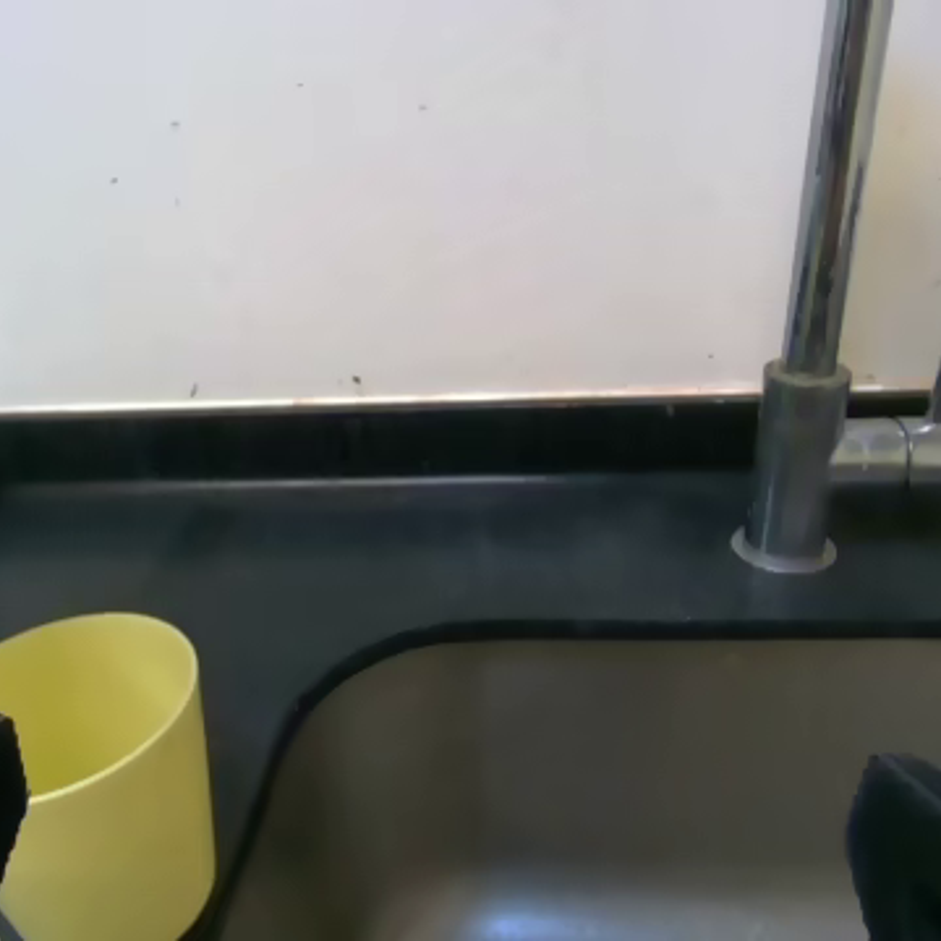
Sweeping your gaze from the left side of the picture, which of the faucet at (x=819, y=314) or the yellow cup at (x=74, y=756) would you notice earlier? the yellow cup
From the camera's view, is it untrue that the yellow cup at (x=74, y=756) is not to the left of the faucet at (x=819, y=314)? yes
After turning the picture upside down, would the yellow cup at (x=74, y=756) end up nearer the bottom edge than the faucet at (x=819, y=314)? no
